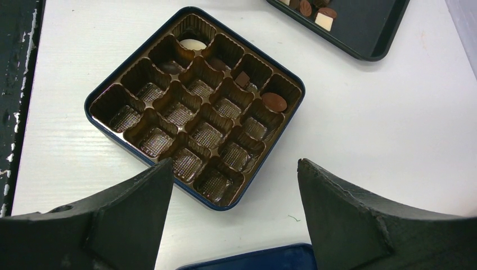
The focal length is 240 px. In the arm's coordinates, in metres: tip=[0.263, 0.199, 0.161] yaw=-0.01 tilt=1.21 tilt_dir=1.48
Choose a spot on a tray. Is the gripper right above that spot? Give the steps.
Tray: pixel (174, 107)
Going straight down, the gripper lands at: (209, 187)
Gap right in the image ~ -0.047 m
Gap up in the image ~ 0.098 m
Image right, in the arm's axes = (cos(yaw), sin(yaw)) = (cos(-0.01), sin(-0.01)) = (1.000, -0.010)
Image up, in the arm's axes = (-sin(yaw), cos(yaw)) = (0.010, 1.000)
Move = gap right * image right + gap up * image up = -0.047 * (1.000, -0.010) + 0.098 * (0.010, 1.000) = (-0.046, 0.098) m
Target = tip + move = (0.263, 0.199) + (-0.046, 0.098) = (0.217, 0.297) m
Distance to move = sqrt((-0.046)**2 + 0.098**2) = 0.108 m
Lined up (within 0.02 m)? 0.108 >= 0.02, so no
